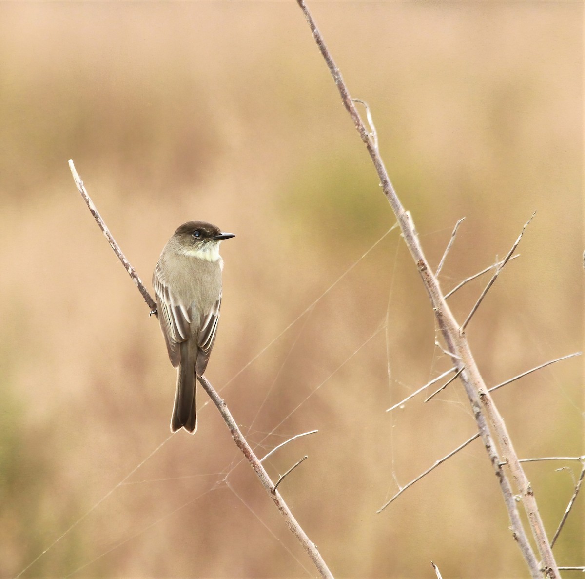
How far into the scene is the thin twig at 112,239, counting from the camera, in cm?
The estimated depth of the thin twig at 112,239 from the camera is 64 cm.
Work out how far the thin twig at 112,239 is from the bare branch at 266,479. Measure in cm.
A straight line from the thin twig at 112,239 to the bare branch at 266,479 would be 21 cm long.
